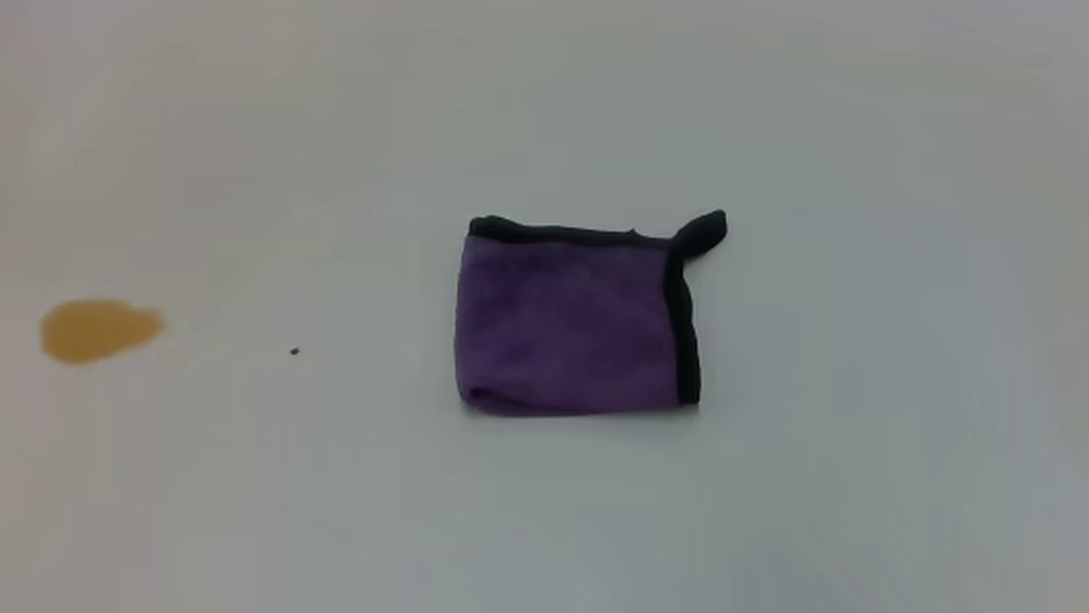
Input: If the wrist camera were rolled a full turn about its viewing axis before the shot, which side of the stain located at 97,333 would the rag located at 579,320 appear on, left or right?
Output: Right
Input: To push the stain located at 97,333 closer to the rag located at 579,320, which way in the camera image should the gripper shove it, left or right?
Output: Right
